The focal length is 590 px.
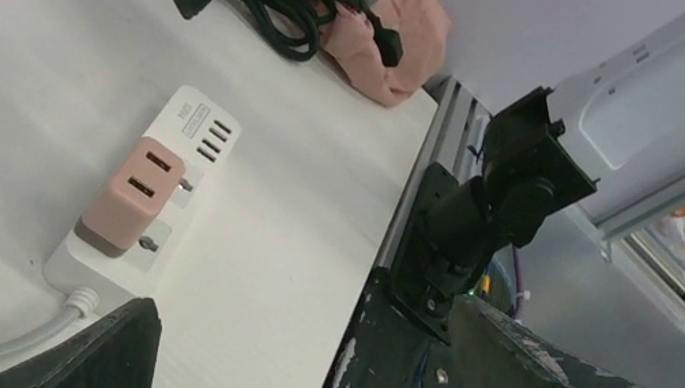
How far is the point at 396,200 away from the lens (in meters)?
0.52

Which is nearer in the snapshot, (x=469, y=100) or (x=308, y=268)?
(x=308, y=268)

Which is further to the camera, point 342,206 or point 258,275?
point 342,206

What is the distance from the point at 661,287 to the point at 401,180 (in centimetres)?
51.3

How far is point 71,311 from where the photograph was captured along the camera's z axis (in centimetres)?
27.3

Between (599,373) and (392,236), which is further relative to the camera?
(392,236)

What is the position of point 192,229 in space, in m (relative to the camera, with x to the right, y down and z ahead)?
(-0.092, 0.022, 0.355)

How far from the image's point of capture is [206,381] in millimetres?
305

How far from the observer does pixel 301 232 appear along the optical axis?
0.42 metres

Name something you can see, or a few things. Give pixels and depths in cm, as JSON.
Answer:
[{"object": "plug", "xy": [135, 191], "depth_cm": 24.9}]

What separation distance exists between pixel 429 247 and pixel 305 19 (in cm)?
22.2

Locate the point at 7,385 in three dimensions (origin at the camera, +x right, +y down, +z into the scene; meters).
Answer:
(-0.052, 0.030, 0.086)

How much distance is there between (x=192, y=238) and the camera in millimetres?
352

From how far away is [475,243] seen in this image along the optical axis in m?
0.47

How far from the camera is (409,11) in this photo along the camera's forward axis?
630 millimetres

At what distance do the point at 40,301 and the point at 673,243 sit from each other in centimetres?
98.2

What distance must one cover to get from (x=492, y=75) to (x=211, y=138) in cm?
47.7

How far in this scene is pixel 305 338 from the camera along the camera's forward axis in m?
0.37
